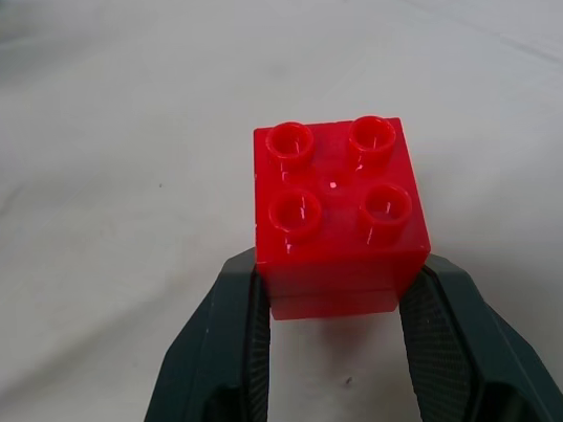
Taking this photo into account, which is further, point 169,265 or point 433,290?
point 169,265

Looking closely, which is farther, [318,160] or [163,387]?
[318,160]

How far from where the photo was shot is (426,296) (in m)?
0.076

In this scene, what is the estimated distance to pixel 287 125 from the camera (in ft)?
0.277

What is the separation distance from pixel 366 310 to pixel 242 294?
0.109 ft

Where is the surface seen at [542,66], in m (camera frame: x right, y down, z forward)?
(0.108, -0.060, 0.168)

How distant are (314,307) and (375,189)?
0.032 metres

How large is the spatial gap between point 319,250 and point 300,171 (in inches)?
0.72

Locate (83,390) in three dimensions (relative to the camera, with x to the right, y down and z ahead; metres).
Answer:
(-0.054, 0.049, 0.113)

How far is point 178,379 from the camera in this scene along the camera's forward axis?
0.200ft

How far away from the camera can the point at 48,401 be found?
112 millimetres

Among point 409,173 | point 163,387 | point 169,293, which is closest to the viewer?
point 163,387

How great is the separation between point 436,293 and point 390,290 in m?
0.015

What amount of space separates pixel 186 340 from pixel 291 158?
1.51 inches

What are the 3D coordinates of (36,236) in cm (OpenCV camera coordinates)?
(-8.5, 0.9, 14.6)

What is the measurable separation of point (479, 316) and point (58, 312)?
11.9 cm

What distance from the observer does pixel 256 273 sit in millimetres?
80

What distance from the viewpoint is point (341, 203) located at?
80 mm

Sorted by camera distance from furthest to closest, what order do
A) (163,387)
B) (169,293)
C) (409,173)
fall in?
(169,293), (409,173), (163,387)

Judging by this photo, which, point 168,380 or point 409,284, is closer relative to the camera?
point 168,380

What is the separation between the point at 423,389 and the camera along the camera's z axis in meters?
0.077

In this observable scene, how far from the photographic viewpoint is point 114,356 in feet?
0.384

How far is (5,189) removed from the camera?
16.1 centimetres
